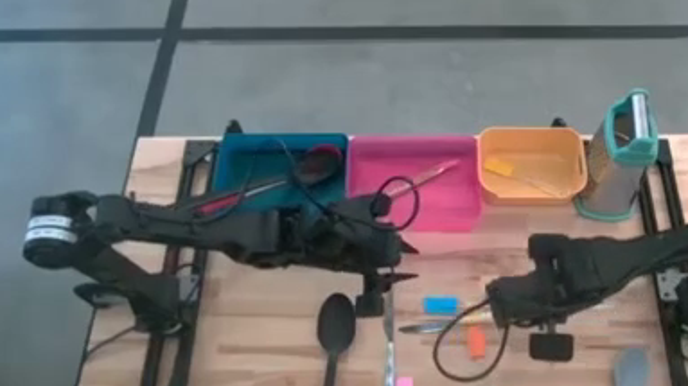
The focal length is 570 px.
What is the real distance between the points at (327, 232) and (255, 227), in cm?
9.6
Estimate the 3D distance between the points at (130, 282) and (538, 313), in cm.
57.7
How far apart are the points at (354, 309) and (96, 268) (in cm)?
35.2
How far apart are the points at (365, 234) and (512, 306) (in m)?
0.23
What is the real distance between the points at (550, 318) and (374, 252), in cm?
27.6
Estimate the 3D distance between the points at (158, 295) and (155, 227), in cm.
25.3
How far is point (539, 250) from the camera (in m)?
0.85
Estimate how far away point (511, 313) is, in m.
0.72
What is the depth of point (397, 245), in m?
0.80
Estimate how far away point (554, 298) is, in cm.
70.3
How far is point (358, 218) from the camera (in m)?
0.74
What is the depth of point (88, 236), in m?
0.66
